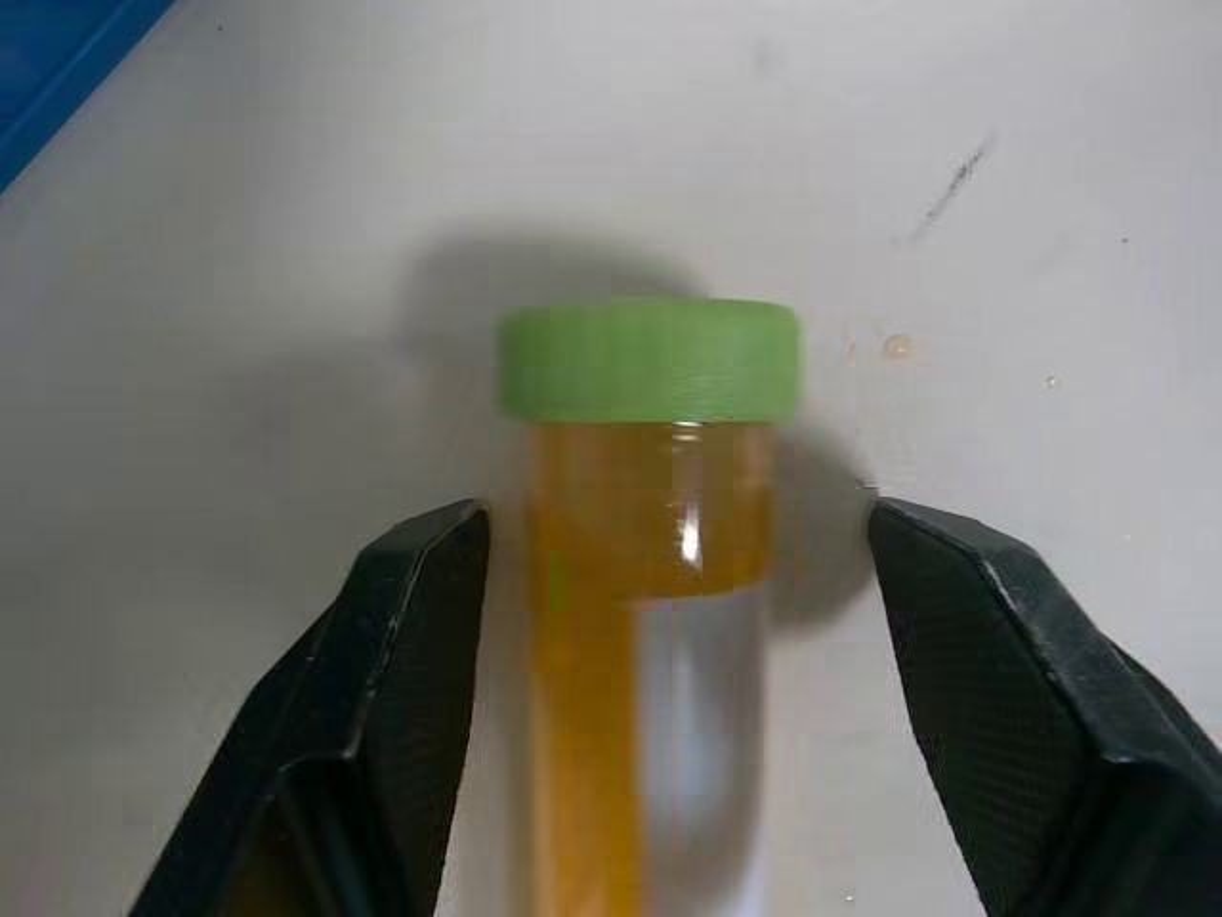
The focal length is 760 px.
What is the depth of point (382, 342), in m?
0.101
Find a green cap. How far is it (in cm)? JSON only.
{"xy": [608, 362], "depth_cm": 7.8}
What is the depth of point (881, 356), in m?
0.101
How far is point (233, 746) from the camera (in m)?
0.062
